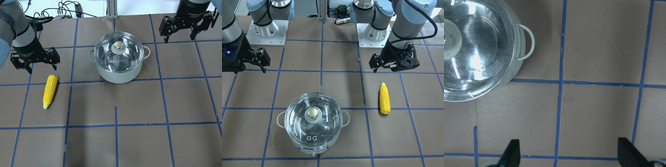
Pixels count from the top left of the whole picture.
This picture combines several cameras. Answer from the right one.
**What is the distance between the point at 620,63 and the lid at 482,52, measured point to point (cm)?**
36.5 cm.

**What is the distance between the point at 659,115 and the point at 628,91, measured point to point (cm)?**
12.6 cm.

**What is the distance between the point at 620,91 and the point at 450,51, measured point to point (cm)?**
42.3 cm.

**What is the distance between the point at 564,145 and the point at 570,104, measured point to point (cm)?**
12.8 cm.

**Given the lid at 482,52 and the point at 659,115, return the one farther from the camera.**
The point at 659,115.

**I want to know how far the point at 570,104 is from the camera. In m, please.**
0.470 m.

